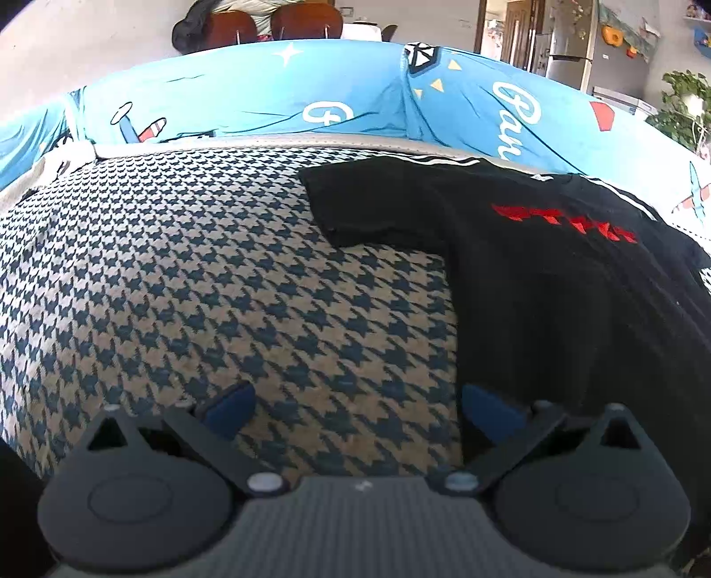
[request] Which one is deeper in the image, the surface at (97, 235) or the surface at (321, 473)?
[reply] The surface at (97, 235).
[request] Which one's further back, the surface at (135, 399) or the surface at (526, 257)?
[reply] The surface at (526, 257).
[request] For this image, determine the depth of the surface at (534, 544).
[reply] Roughly 4.0 centimeters.
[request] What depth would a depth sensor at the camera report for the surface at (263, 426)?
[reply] Roughly 14.2 centimeters.
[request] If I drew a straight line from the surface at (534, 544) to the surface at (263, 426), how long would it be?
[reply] Roughly 12.8 centimeters.
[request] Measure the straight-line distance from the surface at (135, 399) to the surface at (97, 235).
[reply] Roughly 22.9 centimeters.
